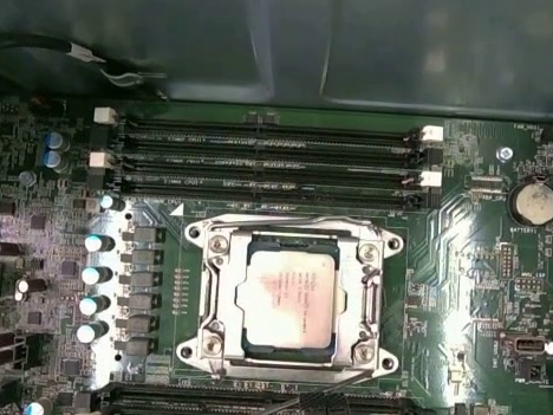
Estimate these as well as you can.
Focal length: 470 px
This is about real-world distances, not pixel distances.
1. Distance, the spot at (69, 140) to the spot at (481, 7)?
18.6 centimetres
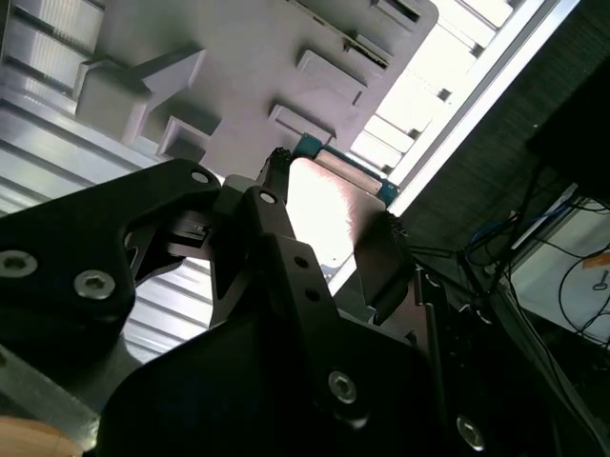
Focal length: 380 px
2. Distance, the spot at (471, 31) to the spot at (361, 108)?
10.0 centimetres
